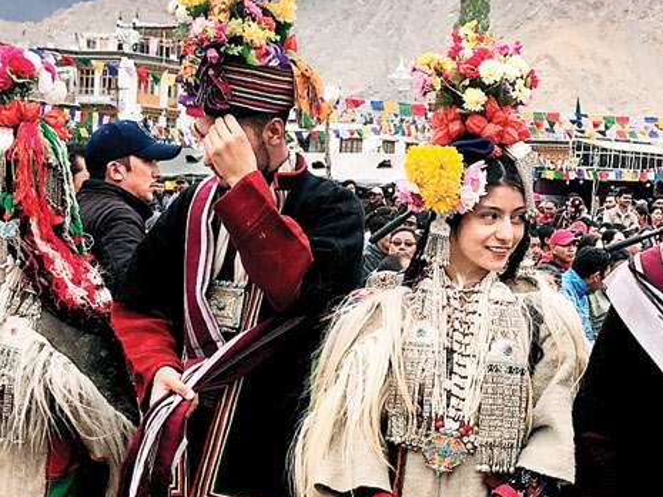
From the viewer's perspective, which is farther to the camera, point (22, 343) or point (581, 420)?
point (22, 343)

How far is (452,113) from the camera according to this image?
10.8 feet

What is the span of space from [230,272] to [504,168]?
0.83 metres

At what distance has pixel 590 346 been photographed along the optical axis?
129 inches

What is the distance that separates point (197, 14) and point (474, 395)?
4.44ft

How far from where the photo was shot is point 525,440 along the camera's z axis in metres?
3.08

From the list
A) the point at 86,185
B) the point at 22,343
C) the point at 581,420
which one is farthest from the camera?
the point at 86,185

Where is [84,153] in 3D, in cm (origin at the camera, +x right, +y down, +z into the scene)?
(-111, -43, 570)

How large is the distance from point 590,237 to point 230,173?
7.89m

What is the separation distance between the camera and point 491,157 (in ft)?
10.6

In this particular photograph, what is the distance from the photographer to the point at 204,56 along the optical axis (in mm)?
3445

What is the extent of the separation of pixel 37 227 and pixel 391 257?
263 cm

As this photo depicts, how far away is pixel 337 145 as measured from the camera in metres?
35.8

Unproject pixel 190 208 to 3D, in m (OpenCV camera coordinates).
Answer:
(-0.40, -0.11, 3.53)

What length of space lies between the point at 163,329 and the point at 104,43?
5565cm

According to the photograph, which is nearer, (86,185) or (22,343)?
(22,343)

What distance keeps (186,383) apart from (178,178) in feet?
75.4

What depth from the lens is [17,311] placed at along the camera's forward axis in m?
3.80

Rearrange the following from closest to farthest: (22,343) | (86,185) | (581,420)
(581,420) < (22,343) < (86,185)

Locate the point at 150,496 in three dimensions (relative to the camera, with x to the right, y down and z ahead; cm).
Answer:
(-50, 69, 340)

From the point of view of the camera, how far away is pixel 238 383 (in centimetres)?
342

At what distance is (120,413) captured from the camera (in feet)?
12.7
